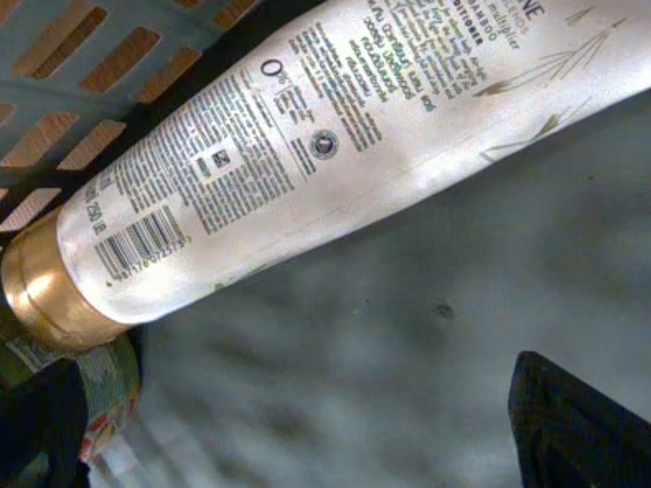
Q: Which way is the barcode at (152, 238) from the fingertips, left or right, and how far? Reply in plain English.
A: The TCP must translate sideways to align with the barcode at (152, 238), by 4.2 cm left.
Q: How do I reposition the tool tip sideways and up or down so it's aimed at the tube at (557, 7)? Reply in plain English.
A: The sideways and vertical offset from the gripper's axis to the tube at (557, 7) is 6.0 cm right and 5.7 cm up.
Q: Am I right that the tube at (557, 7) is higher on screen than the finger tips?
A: Yes.
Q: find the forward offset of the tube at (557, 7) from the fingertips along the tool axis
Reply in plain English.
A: The along-axis distance from the fingertips to the tube at (557, 7) works out to 5.9 cm.
